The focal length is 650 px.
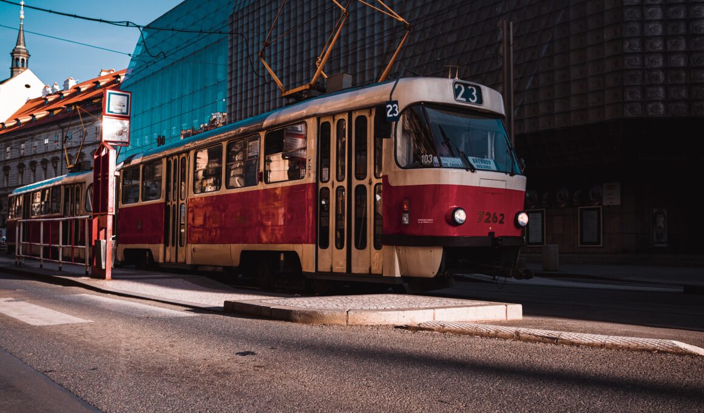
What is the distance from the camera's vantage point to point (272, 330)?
275 inches

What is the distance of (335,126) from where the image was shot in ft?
34.1

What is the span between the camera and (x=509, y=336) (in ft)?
20.6

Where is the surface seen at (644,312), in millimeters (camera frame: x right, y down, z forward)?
(4115, 1488, 9148)

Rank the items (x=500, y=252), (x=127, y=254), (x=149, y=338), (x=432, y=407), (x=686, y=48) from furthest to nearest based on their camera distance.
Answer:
(x=686, y=48)
(x=127, y=254)
(x=500, y=252)
(x=149, y=338)
(x=432, y=407)

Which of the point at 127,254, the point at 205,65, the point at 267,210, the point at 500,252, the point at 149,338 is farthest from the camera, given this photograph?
the point at 205,65

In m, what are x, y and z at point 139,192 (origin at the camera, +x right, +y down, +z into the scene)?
(-5.57, -0.37, 17.05)

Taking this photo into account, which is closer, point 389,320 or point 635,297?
point 389,320

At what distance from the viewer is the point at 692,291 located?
13.5m

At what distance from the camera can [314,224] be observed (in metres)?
10.5

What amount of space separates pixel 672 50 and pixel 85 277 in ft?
79.5

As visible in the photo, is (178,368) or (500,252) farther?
(500,252)

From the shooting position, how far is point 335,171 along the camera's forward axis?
404 inches

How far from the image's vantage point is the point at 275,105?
52.8 metres

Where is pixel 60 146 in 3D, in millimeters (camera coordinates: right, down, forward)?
(-31717, -6568, 70812)

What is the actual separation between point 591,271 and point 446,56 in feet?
57.3

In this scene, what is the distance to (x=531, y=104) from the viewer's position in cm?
3133

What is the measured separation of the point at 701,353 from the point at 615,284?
12070mm

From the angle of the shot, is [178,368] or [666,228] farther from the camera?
[666,228]

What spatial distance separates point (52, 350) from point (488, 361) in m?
3.86

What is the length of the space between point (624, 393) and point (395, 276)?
5.31m

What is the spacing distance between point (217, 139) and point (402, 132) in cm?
521

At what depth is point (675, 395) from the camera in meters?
4.14
